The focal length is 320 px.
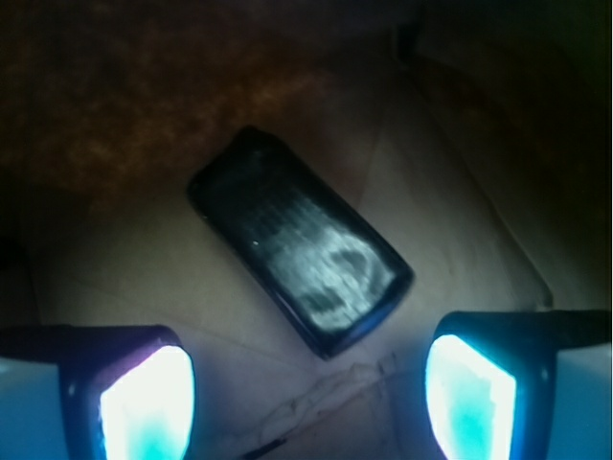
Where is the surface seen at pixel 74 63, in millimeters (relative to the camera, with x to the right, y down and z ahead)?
(-55, -44, 75)

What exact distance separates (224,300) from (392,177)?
0.222ft

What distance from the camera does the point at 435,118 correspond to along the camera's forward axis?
0.354 ft

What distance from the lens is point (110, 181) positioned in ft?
0.340

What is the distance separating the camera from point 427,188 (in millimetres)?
103

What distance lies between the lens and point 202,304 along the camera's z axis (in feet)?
0.326

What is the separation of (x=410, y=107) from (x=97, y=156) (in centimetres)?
10.6

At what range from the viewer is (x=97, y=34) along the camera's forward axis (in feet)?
0.236

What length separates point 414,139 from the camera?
10.7cm

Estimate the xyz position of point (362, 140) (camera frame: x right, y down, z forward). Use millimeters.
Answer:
(24, -32, 108)

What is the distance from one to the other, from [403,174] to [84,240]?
0.363 feet

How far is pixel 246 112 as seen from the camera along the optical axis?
10.7cm

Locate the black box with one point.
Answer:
(298, 251)

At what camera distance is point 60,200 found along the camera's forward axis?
0.101 m

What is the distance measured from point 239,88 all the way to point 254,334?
0.256 ft
